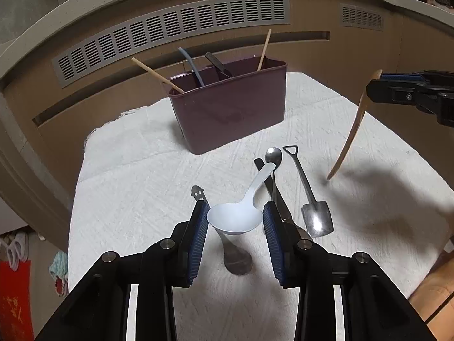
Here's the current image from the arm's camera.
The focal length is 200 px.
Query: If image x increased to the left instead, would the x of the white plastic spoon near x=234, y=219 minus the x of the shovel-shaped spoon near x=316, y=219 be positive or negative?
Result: positive
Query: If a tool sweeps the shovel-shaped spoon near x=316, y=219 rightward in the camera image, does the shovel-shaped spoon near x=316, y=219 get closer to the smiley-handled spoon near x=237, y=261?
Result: no
